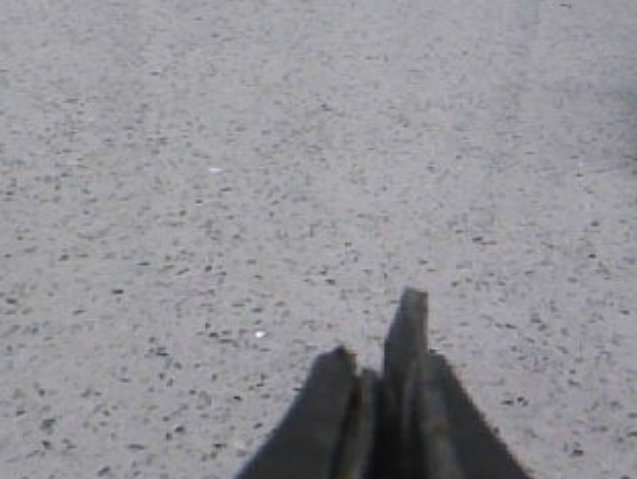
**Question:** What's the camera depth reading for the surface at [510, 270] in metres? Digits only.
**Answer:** 0.279

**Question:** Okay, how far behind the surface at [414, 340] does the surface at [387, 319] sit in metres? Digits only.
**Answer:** 0.134

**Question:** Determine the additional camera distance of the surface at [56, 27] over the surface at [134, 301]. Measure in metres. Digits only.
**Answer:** 0.162

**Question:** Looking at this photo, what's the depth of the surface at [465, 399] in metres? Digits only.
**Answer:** 0.107

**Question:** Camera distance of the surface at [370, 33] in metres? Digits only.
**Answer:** 0.442

